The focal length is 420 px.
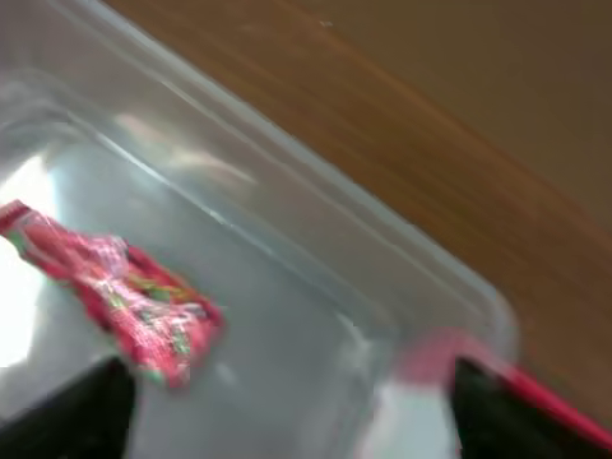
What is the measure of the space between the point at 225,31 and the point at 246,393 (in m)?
0.297

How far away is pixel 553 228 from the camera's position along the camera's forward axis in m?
0.403

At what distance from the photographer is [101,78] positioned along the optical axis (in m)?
0.241

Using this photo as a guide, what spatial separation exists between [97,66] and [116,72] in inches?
0.60

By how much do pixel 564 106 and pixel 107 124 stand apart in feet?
1.215

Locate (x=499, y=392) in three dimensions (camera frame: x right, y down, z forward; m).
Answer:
(0.034, 0.029, 0.074)

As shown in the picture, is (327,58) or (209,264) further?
(327,58)

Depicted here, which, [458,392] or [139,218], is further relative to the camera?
[139,218]

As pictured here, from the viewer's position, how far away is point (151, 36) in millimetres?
332

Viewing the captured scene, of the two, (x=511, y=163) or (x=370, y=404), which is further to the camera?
(x=511, y=163)

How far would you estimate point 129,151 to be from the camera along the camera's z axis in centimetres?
28.0

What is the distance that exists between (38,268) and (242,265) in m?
0.120

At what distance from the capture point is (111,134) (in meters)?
0.278

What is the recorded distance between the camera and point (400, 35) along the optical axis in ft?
1.246

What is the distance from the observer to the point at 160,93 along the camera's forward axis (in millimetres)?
224

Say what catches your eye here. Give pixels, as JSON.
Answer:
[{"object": "clear bin", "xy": [281, 306]}]

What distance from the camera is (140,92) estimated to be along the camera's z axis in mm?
232

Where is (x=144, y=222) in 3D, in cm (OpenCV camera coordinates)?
(-10.6, -0.5, 26.8)
